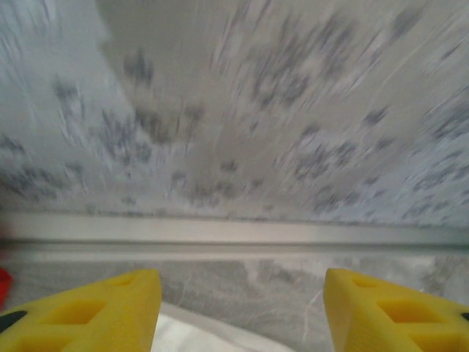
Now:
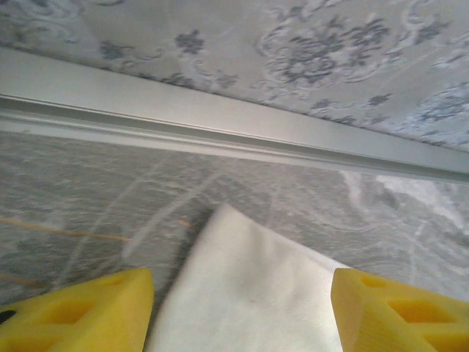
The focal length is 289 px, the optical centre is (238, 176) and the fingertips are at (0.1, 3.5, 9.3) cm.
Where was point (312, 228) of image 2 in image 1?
[214, 302]
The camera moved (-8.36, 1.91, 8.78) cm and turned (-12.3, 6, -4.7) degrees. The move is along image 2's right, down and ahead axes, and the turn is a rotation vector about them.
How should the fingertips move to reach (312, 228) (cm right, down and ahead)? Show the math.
Match in image 1: (214, 302)
Lens distortion: small
With the camera's turn undone = (214, 302) rotated by (12.3, -6, 4.7) degrees = (178, 231)
Parallax in x = 178 - 312 = -134 px
Pixels from centre = 178 - 238 = -60 px
Depth = (focal length * move right - pixels from centre * move ahead) / parallax = (289 * (-8.36) - (-60) * 8.78) / (-134) = (-2416.04 - (-526.8)) / (-134) = -1889.24 / (-134) = 14.1 cm
Right of the camera = (x - centre x) * depth / focal length = (312 - 238) * 14.1 / 289 = 3.6 cm
Down from the camera = (y - centre y) * depth / focal length = (228 - 176) * 14.1 / 289 = 2.5 cm
From the fingertips = (right, down, depth) - fingertips = (3.6, 2.5, 14.1) - (0.1, 3.5, 9.3) = (3.5, -1.0, 4.8) cm
Would closing now pinch that exact spot? no
